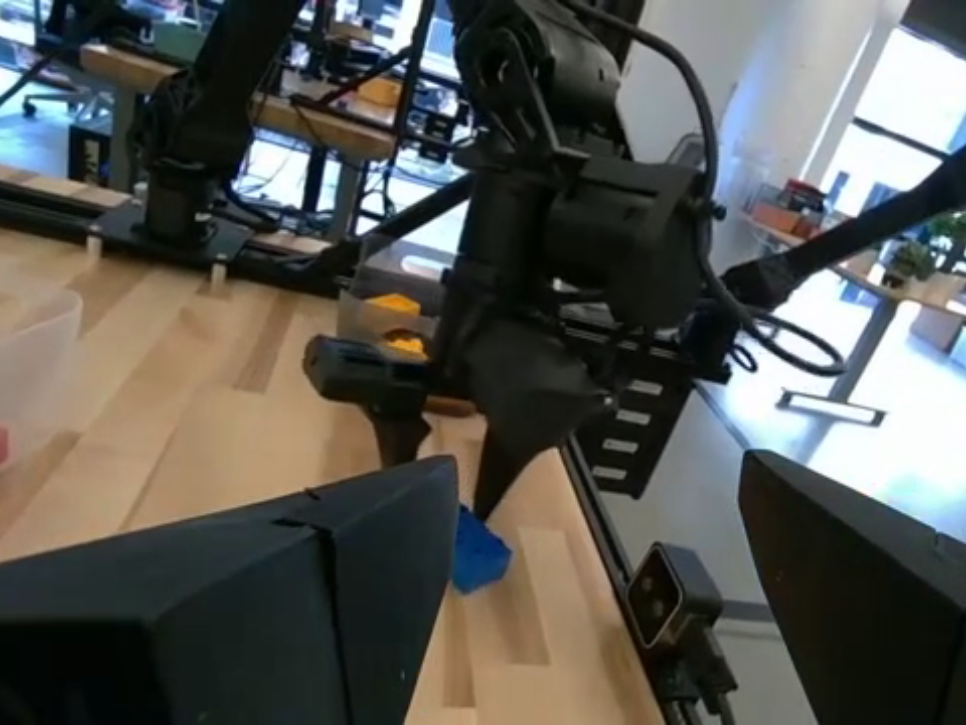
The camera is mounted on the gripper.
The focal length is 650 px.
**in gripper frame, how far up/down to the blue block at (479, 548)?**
The gripper should go 17 centimetres down.

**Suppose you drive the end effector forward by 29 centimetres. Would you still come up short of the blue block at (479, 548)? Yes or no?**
No

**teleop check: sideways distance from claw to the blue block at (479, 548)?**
Around 5 centimetres left.

